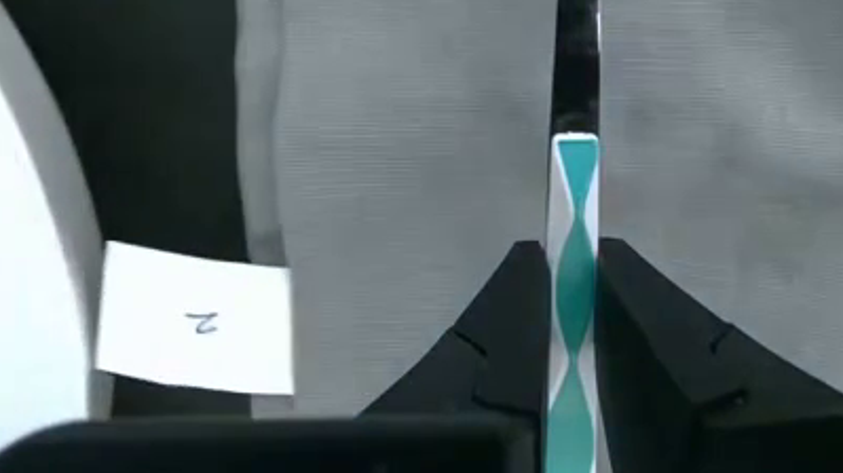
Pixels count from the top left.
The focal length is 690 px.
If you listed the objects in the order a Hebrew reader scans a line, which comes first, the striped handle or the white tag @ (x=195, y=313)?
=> the striped handle
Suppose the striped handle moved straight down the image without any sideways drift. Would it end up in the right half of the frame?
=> yes
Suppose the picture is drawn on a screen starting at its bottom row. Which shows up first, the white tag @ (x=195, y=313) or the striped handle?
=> the white tag
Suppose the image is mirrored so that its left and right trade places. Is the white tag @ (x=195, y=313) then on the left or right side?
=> right
